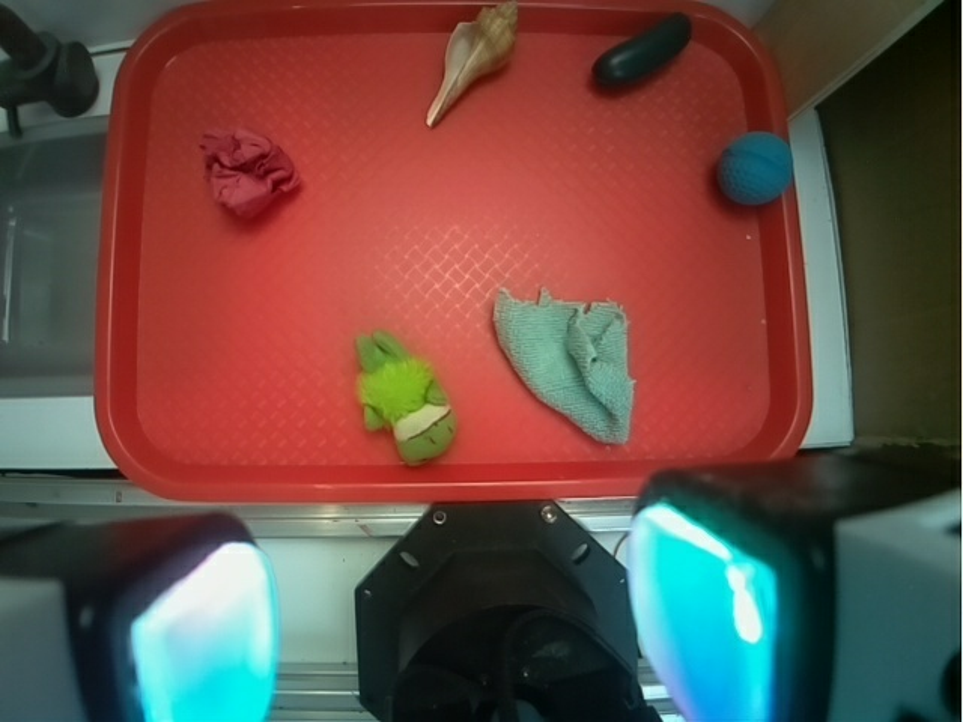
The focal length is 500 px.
<question>To protect a centred gripper from the ball, on which side should a bumper pad go, left or right?
a. left
b. right</question>
<answer>b</answer>
<question>Is the pixel column number of the ball lower than that of the image's centre column?
a. no
b. yes</question>
<answer>a</answer>
